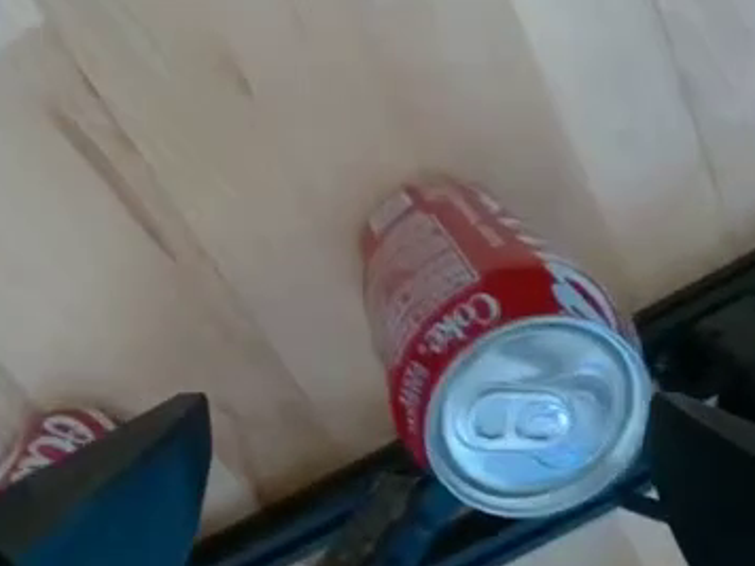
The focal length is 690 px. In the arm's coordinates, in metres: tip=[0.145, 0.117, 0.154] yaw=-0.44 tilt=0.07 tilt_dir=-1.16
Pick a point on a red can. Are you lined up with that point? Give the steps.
Red can: at (503, 335)
Spot straight below the gripper: (395, 221)
Error right in the picture ≈ 0.020 m
Error up in the picture ≈ -0.007 m
Picture right, in the arm's axes = (cos(yaw), sin(yaw)) = (cos(-0.44), sin(-0.44)) = (0.905, -0.426)
Picture up, in the arm's axes = (-sin(yaw), cos(yaw)) = (0.426, 0.905)
Move = error right × picture right + error up × picture up = 0.020 × (0.905, -0.426) + (-0.007) × (0.426, 0.905) = (0.015, -0.015) m
New position = tip + move = (0.145, 0.117) + (0.015, -0.015) = (0.160, 0.102) m
Length of the move = √(0.015² + (-0.015)²) = 0.021 m
Lined up (within 0.02 m)? 0.021 ≥ 0.02, so no
